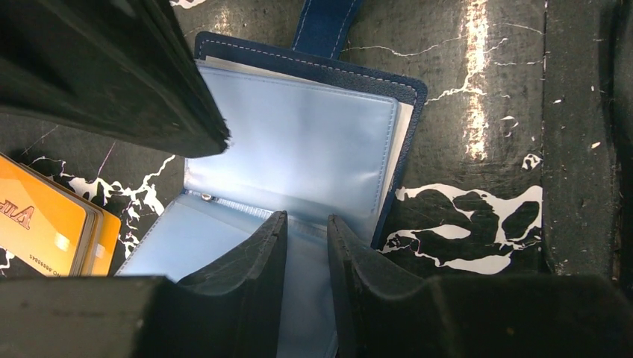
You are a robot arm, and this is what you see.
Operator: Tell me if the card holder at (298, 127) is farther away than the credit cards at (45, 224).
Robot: nope
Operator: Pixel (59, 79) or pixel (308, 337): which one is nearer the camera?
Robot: pixel (59, 79)
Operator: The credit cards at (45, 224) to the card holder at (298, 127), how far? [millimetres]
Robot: 162
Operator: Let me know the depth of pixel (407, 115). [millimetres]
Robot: 129
